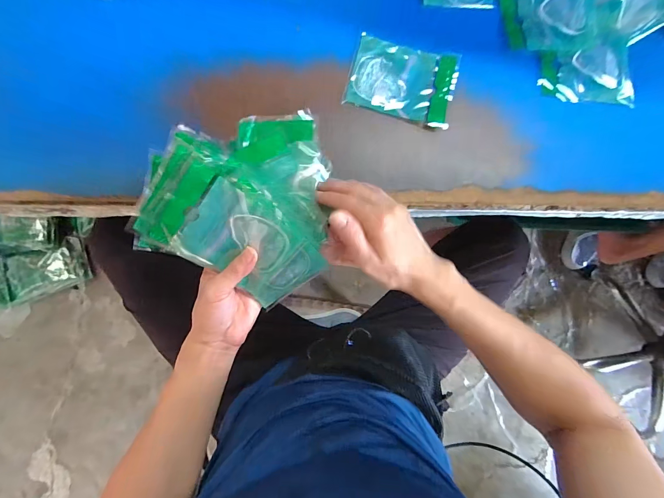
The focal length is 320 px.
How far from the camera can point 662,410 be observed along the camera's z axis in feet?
3.46

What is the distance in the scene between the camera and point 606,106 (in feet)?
1.50

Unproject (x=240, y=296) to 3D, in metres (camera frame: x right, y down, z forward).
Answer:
(-0.108, 0.057, 0.377)

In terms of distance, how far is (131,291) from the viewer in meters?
0.52

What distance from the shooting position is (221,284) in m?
0.34

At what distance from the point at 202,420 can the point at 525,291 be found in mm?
1186

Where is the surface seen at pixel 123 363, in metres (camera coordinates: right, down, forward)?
(-0.666, 0.366, 1.019)

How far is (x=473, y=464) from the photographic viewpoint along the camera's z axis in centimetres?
108.9

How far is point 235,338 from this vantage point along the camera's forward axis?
1.215 ft

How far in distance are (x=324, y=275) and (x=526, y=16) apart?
0.84 metres

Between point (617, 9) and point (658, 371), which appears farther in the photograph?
point (658, 371)

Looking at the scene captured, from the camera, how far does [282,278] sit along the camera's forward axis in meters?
0.36

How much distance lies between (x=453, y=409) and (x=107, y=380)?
1139 millimetres

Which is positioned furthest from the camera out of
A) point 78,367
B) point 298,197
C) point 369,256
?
point 78,367

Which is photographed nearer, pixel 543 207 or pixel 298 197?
pixel 298 197

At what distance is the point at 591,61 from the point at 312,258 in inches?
19.65

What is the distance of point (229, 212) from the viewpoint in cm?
32.6

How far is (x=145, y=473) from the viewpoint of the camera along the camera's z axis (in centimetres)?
33.9

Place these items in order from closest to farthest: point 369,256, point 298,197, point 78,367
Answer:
point 369,256 < point 298,197 < point 78,367

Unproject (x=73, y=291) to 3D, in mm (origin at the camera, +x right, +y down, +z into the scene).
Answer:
(-828, 136, 1020)

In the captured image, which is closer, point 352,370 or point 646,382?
point 352,370

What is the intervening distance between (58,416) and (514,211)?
1.39 metres

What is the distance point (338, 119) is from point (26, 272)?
110.2cm
